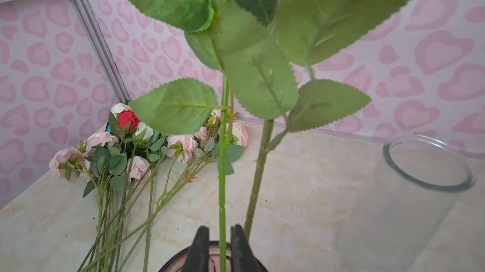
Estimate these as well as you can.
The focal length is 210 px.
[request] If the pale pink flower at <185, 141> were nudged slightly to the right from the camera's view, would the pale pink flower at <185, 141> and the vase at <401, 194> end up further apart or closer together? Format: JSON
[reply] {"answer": "closer together"}
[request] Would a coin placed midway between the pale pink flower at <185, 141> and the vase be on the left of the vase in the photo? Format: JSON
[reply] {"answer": "yes"}
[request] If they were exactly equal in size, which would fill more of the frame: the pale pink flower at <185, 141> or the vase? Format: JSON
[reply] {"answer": "the vase"}
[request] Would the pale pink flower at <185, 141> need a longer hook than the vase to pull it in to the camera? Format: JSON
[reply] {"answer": "yes"}
